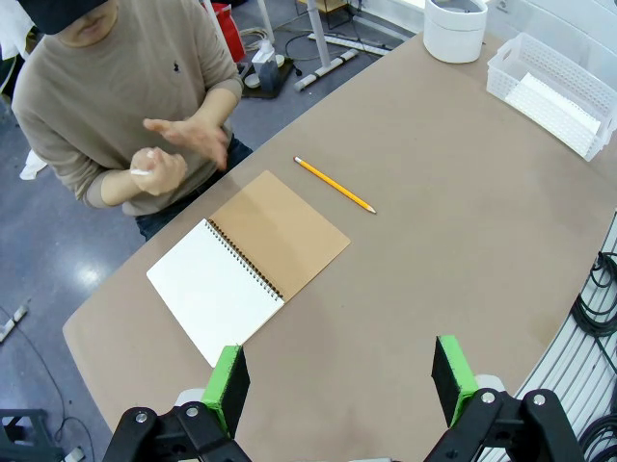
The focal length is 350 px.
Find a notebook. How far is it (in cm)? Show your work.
Pixel: (249, 257)
Edges: (178, 323), (306, 203)
Apparent span = sqrt((306 - 178)^2 + (323 - 203)^2) = 175 px
True span: about 28.3 cm
Distance from the camera = focal length * true span / apparent span = 350 * 28.3 / 175 = 56.6 cm
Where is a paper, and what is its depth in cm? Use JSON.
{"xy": [532, 96], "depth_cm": 53.3}
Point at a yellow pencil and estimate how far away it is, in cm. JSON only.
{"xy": [309, 167], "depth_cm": 59.7}
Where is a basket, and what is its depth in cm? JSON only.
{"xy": [532, 77], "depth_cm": 63.0}
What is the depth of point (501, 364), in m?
0.41
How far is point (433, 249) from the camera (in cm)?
50.3
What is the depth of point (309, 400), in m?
0.44
